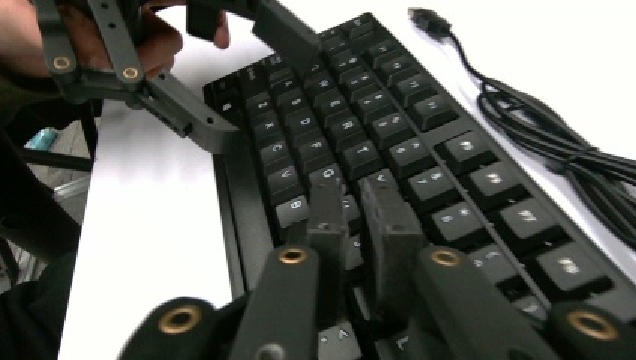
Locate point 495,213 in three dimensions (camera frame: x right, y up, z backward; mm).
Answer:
(66, -13, -121)

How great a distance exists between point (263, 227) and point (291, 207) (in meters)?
0.015

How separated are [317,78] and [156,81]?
3.57 inches

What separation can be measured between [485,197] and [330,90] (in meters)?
0.101

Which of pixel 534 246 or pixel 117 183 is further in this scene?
pixel 117 183

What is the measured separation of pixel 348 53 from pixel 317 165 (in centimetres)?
8.6

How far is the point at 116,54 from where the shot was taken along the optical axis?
135 mm

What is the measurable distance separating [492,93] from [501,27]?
72mm

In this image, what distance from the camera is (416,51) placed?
0.219m

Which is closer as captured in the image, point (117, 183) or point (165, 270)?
point (165, 270)

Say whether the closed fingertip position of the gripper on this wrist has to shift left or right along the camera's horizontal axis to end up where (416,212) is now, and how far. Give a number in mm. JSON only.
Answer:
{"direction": "right", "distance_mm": 32}

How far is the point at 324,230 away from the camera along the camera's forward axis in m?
0.070

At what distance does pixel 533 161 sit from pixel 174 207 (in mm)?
187

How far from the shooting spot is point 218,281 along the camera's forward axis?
153 mm

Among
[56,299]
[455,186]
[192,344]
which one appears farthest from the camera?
[56,299]

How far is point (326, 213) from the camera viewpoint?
7.6cm

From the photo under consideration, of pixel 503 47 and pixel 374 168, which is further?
pixel 503 47

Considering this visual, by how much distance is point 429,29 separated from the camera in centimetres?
21.8

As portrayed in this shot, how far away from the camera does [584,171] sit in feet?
0.435

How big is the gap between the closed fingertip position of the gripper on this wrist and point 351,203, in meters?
0.020

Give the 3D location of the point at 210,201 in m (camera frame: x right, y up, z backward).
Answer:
(-0.059, -0.012, -0.181)

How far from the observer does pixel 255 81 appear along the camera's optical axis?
21.0cm

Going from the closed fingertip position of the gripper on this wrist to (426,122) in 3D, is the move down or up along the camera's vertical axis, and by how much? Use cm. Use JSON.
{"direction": "up", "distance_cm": 3.4}

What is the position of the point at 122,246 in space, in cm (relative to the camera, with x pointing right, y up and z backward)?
(-10.8, -3.7, -17.9)

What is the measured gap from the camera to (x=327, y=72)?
0.643 feet

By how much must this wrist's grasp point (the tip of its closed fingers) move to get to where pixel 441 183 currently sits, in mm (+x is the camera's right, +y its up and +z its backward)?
(42, 5, -20)

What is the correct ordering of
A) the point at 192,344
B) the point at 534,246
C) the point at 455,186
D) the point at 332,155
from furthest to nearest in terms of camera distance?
the point at 332,155, the point at 455,186, the point at 534,246, the point at 192,344
